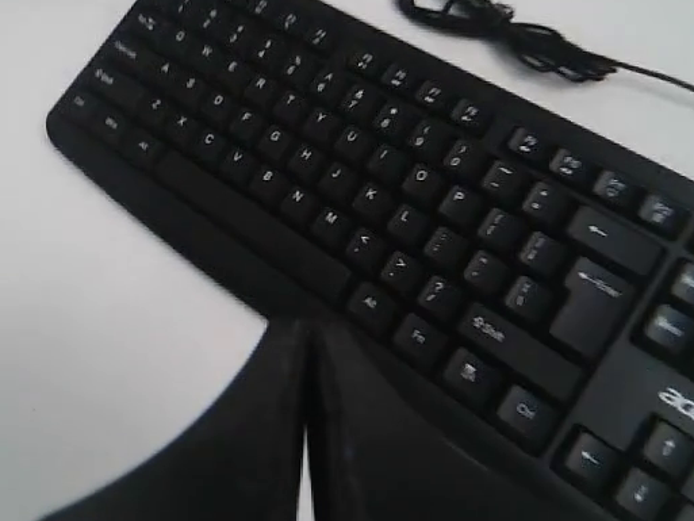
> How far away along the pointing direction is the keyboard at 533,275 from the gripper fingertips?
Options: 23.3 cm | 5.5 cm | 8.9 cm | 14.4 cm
14.4 cm
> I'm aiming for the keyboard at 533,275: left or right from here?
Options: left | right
right
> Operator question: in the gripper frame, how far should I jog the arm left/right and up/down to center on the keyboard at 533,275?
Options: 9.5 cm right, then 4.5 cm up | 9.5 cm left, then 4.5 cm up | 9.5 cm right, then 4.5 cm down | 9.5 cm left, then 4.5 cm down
9.5 cm right, then 4.5 cm down
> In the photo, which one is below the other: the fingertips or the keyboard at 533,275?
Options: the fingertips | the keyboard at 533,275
the fingertips
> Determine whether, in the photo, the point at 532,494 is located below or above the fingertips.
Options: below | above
below
